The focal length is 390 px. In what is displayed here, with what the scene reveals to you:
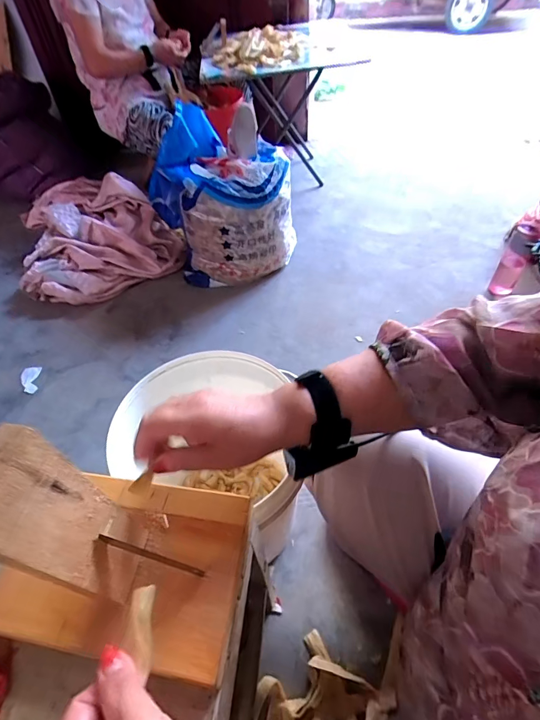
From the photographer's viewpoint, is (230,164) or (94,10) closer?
(230,164)

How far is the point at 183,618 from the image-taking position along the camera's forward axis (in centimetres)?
30.6

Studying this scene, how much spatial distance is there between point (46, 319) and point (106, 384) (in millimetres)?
429

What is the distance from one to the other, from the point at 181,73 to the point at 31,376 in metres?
1.370

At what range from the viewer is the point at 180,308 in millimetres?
1275

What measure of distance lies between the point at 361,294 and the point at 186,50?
1.210 m

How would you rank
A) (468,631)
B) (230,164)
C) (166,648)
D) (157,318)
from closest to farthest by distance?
(468,631)
(166,648)
(230,164)
(157,318)

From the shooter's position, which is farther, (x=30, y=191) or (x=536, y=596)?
(x=30, y=191)

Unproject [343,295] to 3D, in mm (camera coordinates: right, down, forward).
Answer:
(238, -209, 1261)

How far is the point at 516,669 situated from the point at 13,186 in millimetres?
2278

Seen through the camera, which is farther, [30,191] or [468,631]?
[30,191]

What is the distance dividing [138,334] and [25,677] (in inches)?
39.67

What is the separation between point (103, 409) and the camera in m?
1.051

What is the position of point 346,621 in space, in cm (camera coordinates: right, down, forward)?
(13.7, 46.8, 69.3)

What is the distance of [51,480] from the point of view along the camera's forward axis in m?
0.224

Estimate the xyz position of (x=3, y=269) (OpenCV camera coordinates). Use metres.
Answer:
(-1.048, -0.357, 1.519)

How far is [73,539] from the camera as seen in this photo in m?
0.247

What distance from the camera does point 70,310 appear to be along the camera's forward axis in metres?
1.334

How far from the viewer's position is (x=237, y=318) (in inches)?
46.76

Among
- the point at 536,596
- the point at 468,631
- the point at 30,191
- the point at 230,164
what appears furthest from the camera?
the point at 30,191

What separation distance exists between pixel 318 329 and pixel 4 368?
37.04 inches

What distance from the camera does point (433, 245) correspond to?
1438 mm

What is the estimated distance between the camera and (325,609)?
0.708 m
